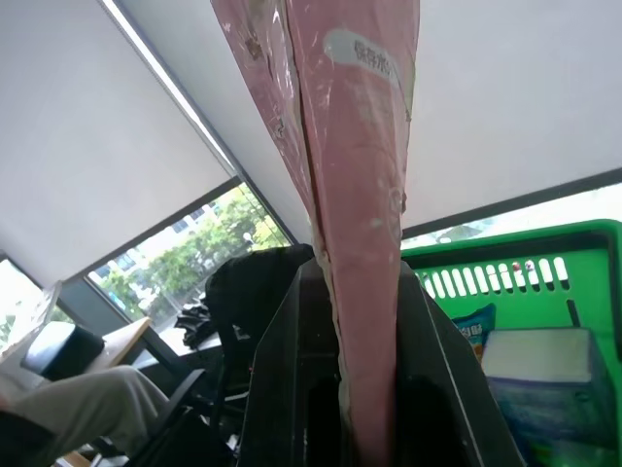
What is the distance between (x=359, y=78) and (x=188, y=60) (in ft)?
3.20

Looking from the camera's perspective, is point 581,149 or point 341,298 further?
point 581,149

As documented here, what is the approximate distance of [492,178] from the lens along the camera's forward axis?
0.73 meters

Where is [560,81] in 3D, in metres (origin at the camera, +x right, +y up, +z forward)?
(0.377, 0.233, 0.571)

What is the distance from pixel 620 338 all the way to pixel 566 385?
3.03 inches

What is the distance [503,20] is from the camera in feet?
1.84

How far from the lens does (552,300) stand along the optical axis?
1.217ft

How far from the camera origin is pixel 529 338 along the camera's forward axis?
1.175ft

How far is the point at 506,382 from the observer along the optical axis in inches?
13.15

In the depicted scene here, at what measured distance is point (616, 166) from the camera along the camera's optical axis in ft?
1.99

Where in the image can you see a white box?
(544, 355)

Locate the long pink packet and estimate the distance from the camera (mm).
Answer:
(350,195), 62 mm

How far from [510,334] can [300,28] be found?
39.1cm

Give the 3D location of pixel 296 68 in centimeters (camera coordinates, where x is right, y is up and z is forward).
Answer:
(-0.2, 2.8, 6.5)

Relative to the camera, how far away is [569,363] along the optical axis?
1.032 ft

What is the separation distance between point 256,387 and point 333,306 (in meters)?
0.02

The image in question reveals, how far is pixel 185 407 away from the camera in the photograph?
2.903 feet

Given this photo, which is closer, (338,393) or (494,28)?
(338,393)

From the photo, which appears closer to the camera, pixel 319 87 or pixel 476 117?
pixel 319 87
